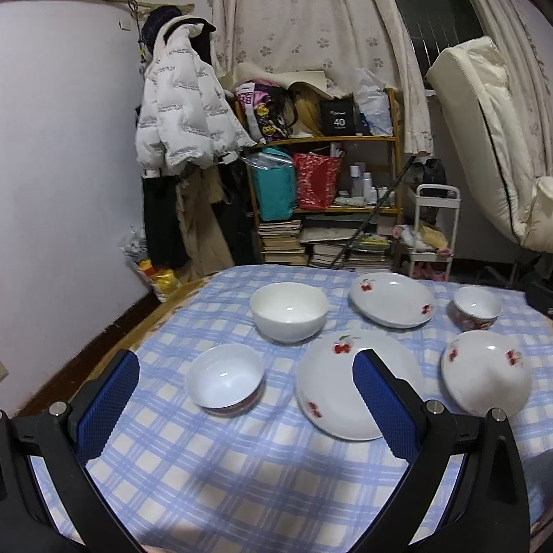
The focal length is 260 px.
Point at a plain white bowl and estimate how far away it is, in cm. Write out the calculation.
Position in the image: (289, 311)
Edge pixels: (250, 307), (326, 318)
Apparent span = √((326 - 250)² + (318 - 307)²) = 77 px
Physical span ≈ 13.2 cm
Distance from the camera = focal length · physical span / apparent span = 260 · 13.2 / 77 = 44.6 cm
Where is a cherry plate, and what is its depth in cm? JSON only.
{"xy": [335, 383], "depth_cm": 34.7}
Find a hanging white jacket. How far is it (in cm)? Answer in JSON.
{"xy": [182, 111], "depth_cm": 78.3}
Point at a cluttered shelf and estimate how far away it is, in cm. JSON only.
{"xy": [328, 210], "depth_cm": 111.3}
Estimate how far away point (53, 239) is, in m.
0.885
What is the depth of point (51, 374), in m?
0.878
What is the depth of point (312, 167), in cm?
104.0
